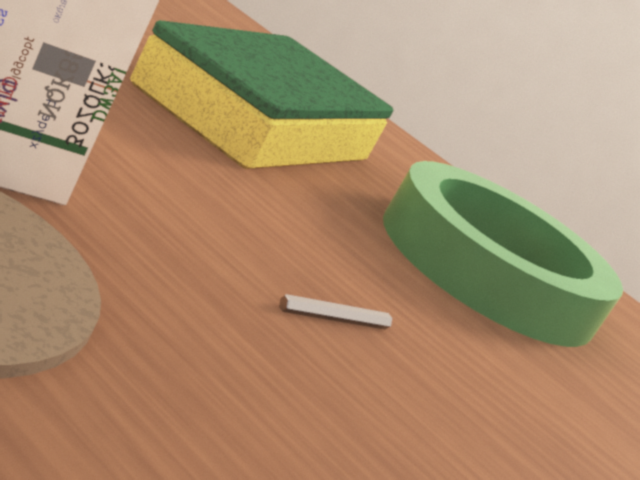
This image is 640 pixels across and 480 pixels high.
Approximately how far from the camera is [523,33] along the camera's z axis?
3.298 meters

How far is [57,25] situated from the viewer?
31.3cm

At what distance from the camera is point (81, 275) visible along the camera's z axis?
0.304 m

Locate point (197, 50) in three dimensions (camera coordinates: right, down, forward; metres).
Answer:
(-0.050, -0.078, 0.454)

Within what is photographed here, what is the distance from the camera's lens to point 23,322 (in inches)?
10.64

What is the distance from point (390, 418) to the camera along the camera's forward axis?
1.074 feet

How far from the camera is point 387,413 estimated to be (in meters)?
0.329

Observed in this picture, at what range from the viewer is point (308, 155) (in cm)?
48.6

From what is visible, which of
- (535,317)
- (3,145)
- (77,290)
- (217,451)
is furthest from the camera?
(535,317)

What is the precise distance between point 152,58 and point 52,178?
0.140 metres

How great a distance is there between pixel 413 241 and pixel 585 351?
0.280ft

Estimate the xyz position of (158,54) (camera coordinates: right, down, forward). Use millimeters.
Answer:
(-67, -77, 463)

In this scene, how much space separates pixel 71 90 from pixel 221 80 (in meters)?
0.130

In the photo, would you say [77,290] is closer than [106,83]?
Yes

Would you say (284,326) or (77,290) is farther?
(284,326)

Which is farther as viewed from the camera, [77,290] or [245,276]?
[245,276]

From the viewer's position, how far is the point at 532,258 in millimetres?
515

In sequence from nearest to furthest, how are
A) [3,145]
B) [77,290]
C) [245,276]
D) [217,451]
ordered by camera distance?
[217,451]
[77,290]
[3,145]
[245,276]

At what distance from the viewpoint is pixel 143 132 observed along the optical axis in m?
0.432

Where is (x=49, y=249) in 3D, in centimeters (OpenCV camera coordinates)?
(-7.5, 0.3, 30.8)

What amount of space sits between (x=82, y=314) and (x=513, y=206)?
27.6 centimetres

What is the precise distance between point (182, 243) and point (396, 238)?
0.124 meters

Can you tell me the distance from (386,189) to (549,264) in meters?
0.083
